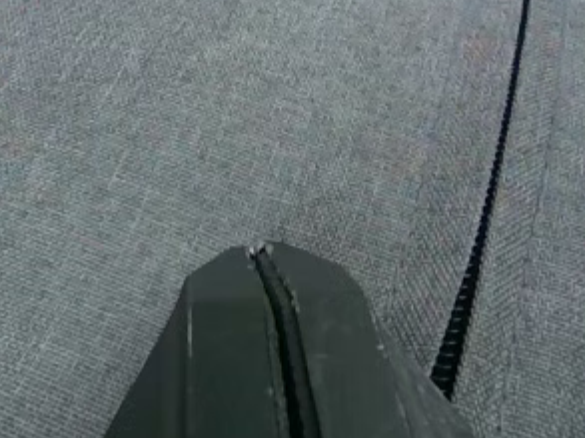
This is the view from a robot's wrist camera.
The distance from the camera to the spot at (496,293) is 10.1 cm.
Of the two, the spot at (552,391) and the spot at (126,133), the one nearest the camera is the spot at (552,391).
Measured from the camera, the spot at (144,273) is 9.9 cm away.
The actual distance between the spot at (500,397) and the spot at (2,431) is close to 5.6 cm.
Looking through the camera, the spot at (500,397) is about 9.1 cm away.
